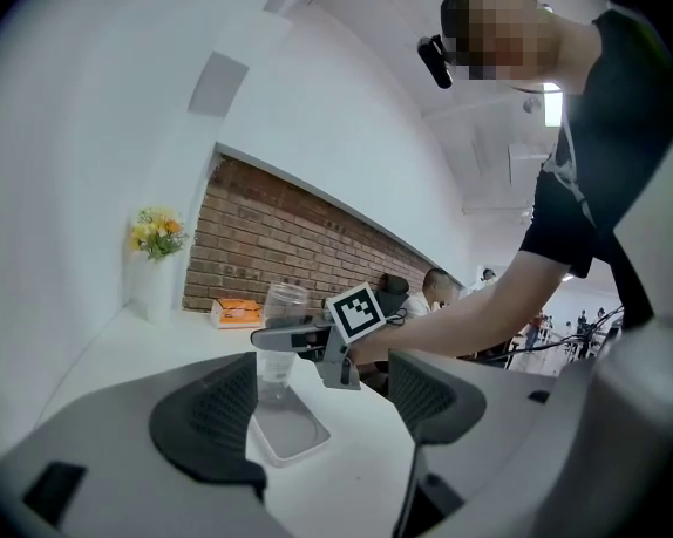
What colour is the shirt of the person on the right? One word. Black
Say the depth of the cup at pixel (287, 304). 0.8ft.
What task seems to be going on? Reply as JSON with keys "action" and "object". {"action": "gripping or placing", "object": "clear plastic cup"}
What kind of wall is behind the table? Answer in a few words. White wall with a brick section
